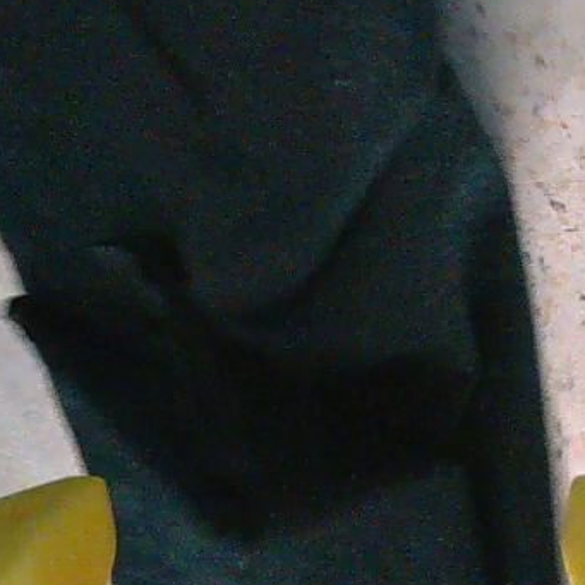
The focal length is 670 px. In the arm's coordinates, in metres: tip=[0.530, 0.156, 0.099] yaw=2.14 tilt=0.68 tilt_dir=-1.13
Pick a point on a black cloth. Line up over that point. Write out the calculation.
Black cloth: pixel (239, 165)
Spot straight below the gripper: (569, 299)
Gap right in the picture ≈ -0.092 m
Gap up in the picture ≈ 0.021 m
Picture right, in the arm's axes = (cos(yaw), sin(yaw)) = (cos(2.14), sin(2.14)) = (-0.539, 0.842)
Picture up, in the arm's axes = (-sin(yaw), cos(yaw)) = (-0.842, -0.539)
Move = gap right × picture right + gap up × picture up = -0.092 × (-0.539, 0.842) + 0.021 × (-0.842, -0.539) = (0.032, -0.089) m
New position = tip + move = (0.530, 0.156) + (0.032, -0.089) = (0.562, 0.067) m
Length of the move = √(0.032² + (-0.089)²) = 0.095 m
Lined up to begin with (within 0.02 m)? 0.095 ≥ 0.02, so no
